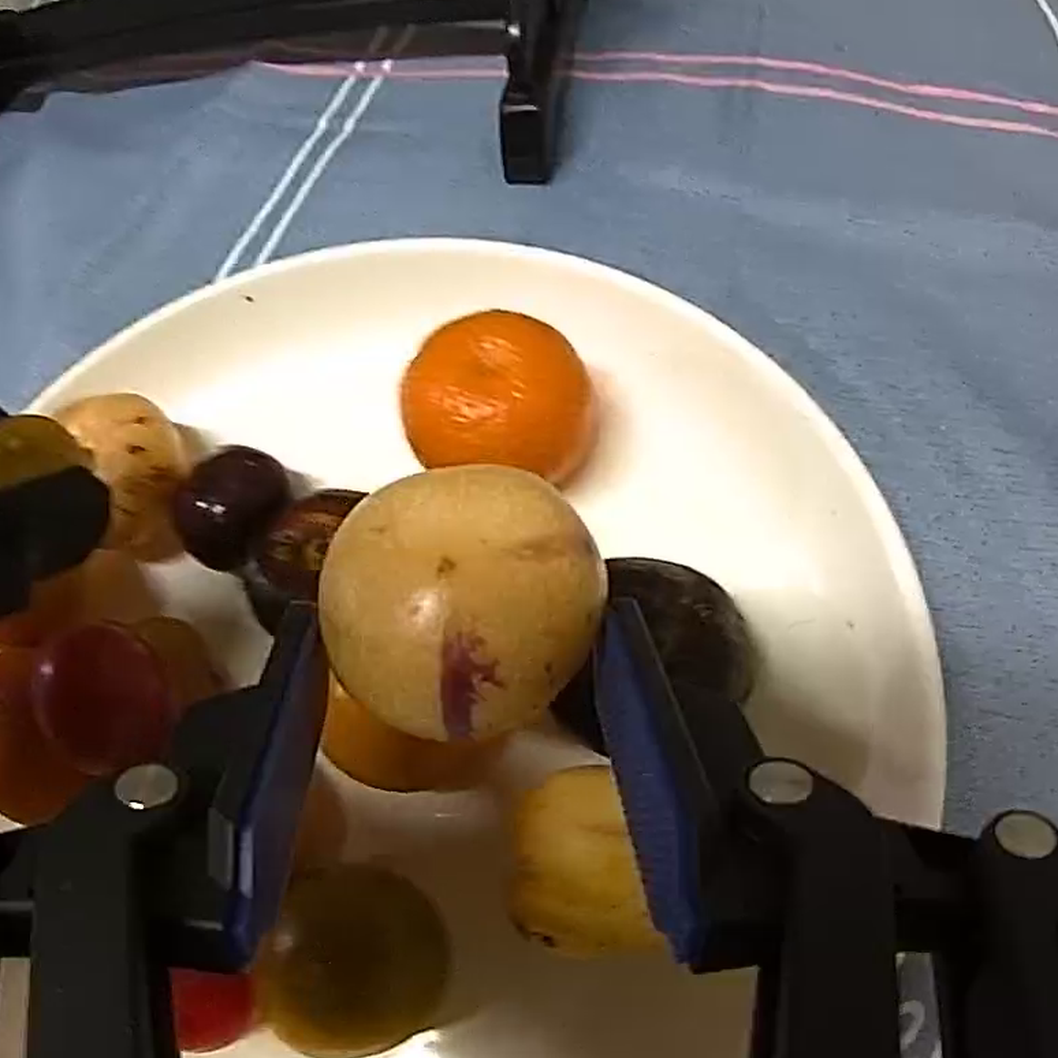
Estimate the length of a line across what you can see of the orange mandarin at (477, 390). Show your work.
Physical size: about 4.6 cm
Opposite edges: (399, 381), (594, 404)
Size in the image = sqrt((594 - 399)^2 + (404 - 381)^2) = 196 px
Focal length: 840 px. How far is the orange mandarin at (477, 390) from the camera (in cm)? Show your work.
Depth = focal length * physical size / size in the image = 840 * 4.6 / 196 = 19.7 cm
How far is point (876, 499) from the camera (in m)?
0.161
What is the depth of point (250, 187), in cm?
31.8
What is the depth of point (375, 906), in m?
0.131
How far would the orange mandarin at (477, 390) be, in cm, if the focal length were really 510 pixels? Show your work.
Depth = focal length * physical size / size in the image = 510 * 4.6 / 196 = 12.0 cm
